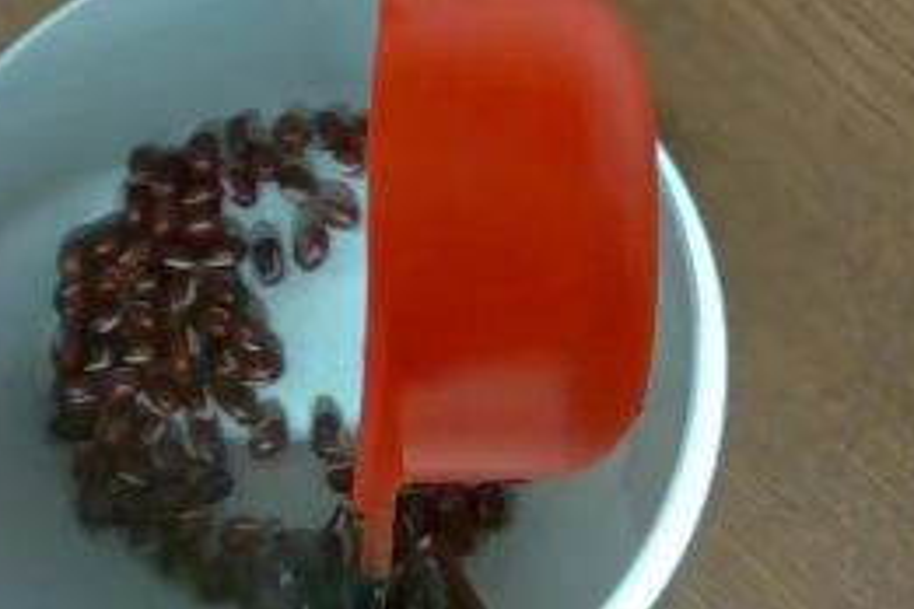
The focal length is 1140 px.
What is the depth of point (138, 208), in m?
0.203
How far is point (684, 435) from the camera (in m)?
0.161
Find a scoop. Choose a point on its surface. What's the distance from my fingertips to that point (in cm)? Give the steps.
Where the fingertips would meet: at (380, 594), depth ≈ 9.5 cm
Scoop: at (513, 124), depth ≈ 10.1 cm
Forward = object depth - fingertip depth = 10.1 - 9.5 = 0.6 cm
Right of the fingertips ≈ 1.2 cm
Down from the fingertips ≈ -3.9 cm
Straight-line distance = sqrt(forward^2 + right^2 + down^2) = sqrt(0.6^2 + 1.2^2 + (-3.9)^2) = 4.1 cm
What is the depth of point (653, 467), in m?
0.166
